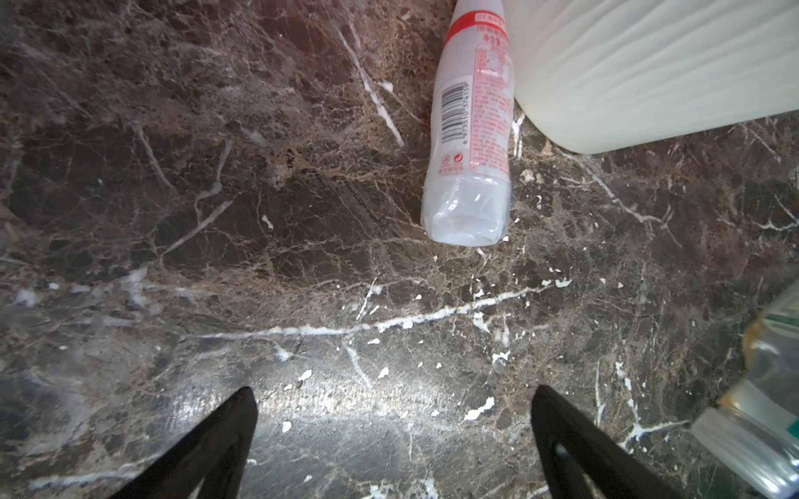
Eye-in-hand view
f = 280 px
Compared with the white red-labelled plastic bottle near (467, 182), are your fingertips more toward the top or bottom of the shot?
bottom
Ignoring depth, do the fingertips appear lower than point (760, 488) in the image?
no
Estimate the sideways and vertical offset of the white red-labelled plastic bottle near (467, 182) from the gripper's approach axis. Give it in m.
right 0.043 metres, up 0.044 metres
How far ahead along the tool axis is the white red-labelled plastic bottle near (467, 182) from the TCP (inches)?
3.8 inches
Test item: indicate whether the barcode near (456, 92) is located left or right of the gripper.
right
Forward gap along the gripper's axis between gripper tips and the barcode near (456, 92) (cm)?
13.5 centimetres
